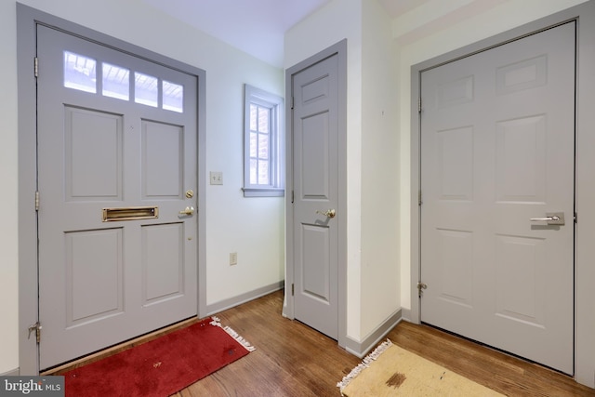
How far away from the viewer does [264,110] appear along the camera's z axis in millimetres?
2781

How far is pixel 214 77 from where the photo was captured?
2.26 meters

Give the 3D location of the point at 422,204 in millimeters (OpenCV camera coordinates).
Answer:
(1023, 46, 2068)

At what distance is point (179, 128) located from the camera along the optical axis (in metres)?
2.07

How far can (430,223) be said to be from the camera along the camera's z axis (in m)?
2.03

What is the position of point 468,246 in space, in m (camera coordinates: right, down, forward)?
(1.25, 0.35, 1.86)

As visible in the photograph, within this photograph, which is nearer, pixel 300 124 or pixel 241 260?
pixel 300 124

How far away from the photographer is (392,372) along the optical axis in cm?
110

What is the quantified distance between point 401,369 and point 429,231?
1201 millimetres

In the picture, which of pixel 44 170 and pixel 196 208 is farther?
pixel 196 208

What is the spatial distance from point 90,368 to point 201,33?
8.47ft

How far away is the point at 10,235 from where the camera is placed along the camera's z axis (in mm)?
1415

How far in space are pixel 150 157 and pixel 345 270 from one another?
1.68 metres

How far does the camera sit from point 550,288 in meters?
1.54

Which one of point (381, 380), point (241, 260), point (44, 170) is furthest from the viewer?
point (241, 260)

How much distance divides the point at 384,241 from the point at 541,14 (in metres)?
1.71

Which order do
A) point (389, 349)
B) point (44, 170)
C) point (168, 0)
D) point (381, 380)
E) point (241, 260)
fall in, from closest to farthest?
1. point (381, 380)
2. point (389, 349)
3. point (44, 170)
4. point (168, 0)
5. point (241, 260)

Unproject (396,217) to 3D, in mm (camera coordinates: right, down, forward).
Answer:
(830, 156, 2119)

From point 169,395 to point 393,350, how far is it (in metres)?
1.22

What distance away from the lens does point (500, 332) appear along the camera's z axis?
1714mm

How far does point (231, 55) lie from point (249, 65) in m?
0.20

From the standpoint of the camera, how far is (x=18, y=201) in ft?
4.70
